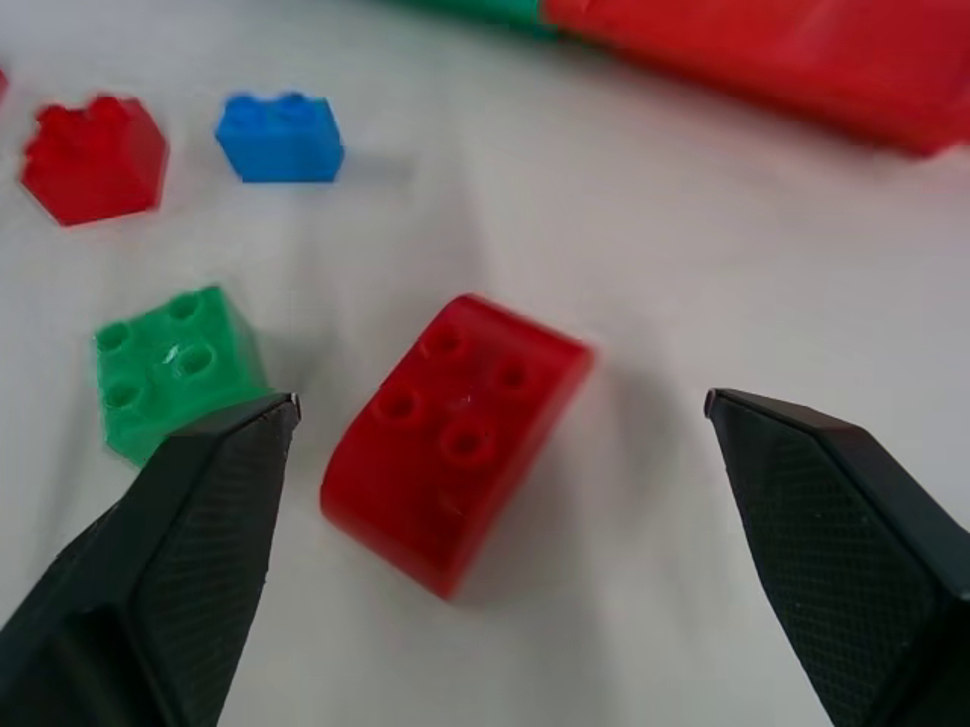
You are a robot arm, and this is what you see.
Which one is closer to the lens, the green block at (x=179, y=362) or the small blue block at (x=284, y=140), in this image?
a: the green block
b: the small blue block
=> a
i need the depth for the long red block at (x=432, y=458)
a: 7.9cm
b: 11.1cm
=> b
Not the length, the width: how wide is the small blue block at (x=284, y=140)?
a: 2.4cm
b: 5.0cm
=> a
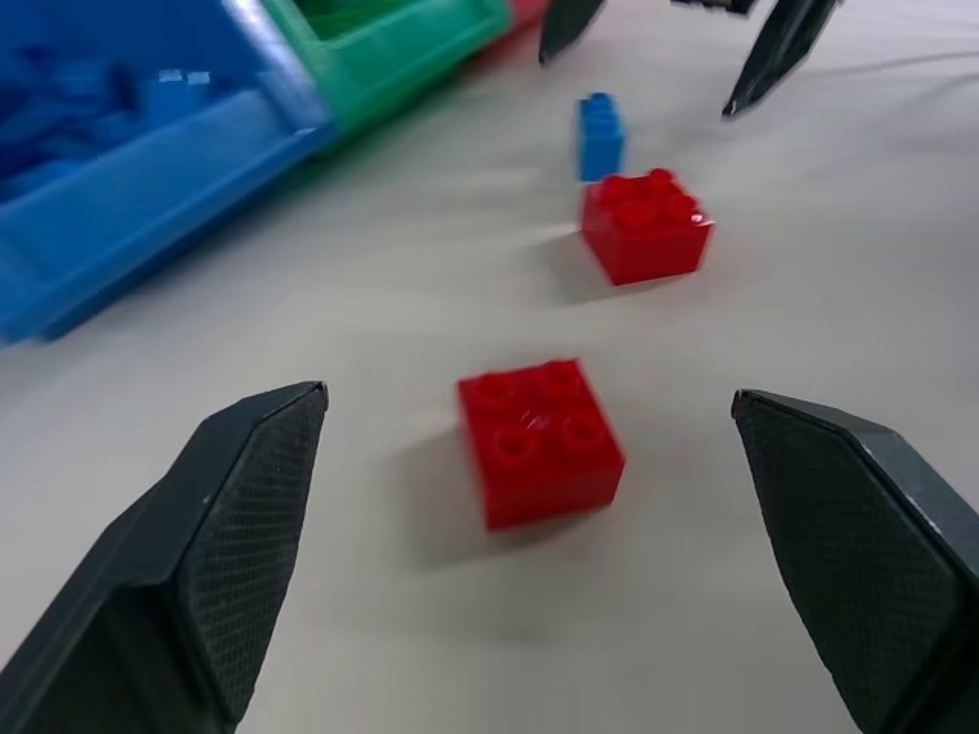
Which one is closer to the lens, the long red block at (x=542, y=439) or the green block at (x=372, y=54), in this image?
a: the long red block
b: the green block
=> a
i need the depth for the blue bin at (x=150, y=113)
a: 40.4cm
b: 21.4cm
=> b
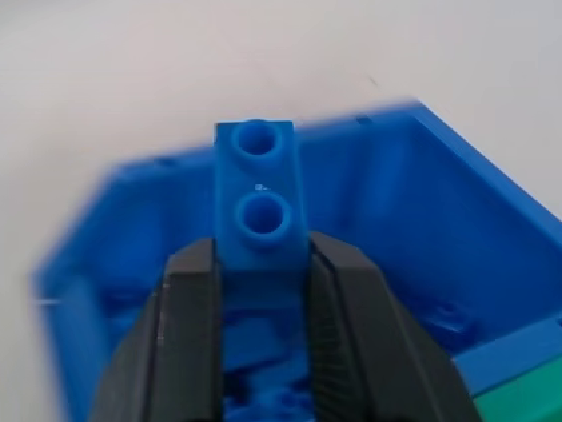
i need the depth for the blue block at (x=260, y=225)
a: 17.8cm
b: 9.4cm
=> b
